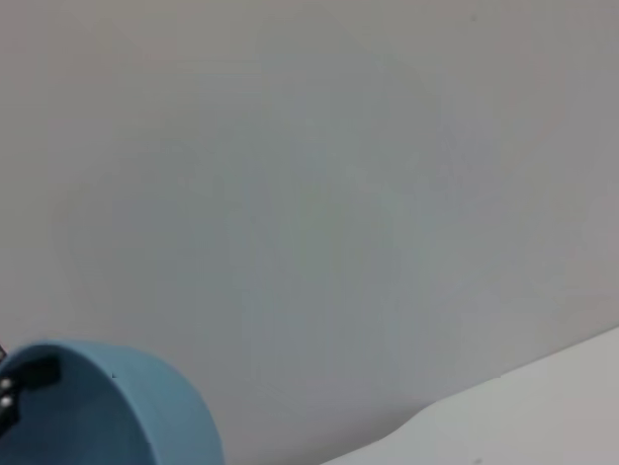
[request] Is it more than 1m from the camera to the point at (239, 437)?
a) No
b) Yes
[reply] a
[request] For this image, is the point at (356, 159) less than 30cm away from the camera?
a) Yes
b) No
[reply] b
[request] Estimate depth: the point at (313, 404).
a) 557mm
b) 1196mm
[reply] a
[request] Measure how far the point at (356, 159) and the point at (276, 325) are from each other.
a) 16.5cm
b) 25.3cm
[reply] a
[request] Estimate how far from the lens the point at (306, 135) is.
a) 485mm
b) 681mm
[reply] a
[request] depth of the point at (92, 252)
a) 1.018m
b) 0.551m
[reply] b
